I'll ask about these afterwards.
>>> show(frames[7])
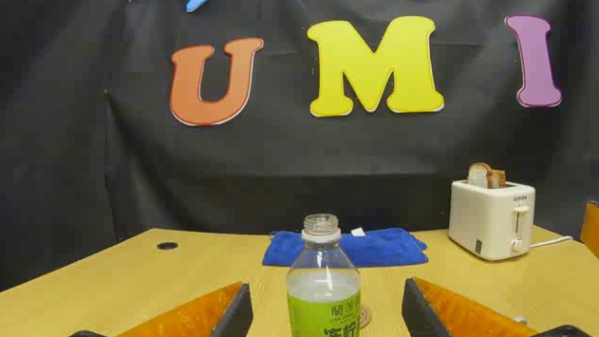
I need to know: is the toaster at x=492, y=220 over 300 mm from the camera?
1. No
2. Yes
2
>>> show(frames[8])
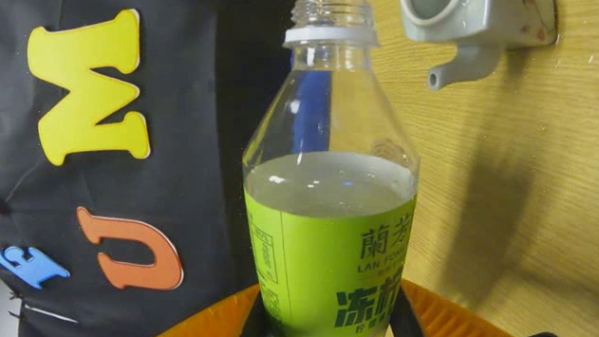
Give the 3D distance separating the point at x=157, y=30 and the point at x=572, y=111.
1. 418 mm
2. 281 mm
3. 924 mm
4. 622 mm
4
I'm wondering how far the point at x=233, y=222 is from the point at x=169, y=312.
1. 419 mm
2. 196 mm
1
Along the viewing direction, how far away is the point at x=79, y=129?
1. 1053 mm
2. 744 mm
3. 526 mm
3
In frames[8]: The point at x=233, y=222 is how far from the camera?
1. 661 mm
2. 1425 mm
1
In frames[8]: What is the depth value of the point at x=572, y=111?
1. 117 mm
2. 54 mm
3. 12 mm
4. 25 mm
1
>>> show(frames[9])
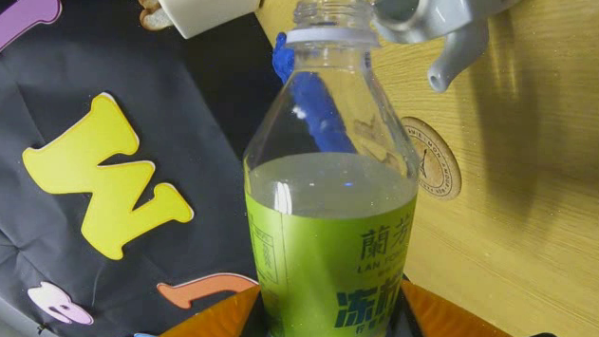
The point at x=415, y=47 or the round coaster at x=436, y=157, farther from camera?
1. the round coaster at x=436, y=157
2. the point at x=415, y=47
1
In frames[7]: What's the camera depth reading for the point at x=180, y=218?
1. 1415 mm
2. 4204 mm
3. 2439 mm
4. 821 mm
4
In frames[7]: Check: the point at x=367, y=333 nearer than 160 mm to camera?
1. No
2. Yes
1
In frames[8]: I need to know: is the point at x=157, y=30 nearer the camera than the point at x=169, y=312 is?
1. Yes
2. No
1
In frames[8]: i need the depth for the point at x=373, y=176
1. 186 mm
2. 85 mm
2
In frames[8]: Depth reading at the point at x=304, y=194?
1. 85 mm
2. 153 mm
1
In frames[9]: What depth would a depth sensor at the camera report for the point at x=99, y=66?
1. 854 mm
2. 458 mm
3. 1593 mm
2
